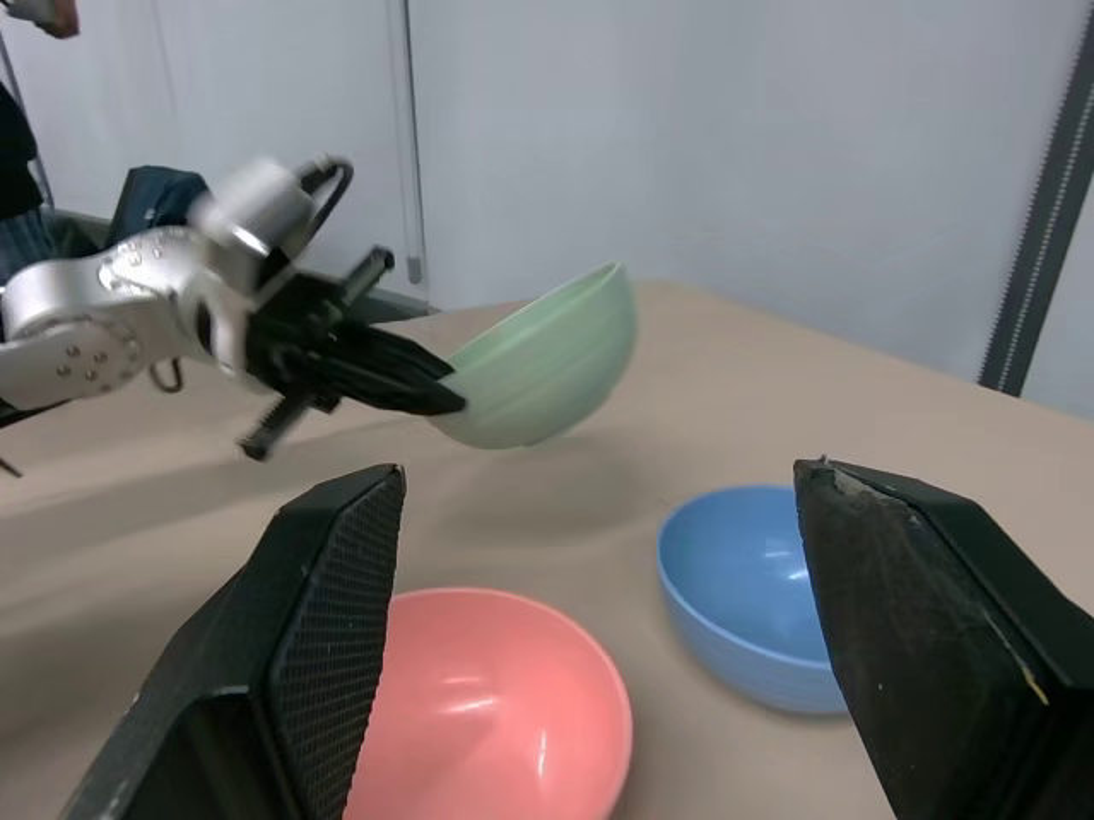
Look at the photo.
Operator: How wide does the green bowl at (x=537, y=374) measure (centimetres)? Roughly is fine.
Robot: 7 cm
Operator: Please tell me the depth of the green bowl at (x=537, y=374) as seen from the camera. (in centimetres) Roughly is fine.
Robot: 35 cm
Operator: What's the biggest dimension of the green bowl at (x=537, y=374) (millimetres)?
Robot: 124 mm
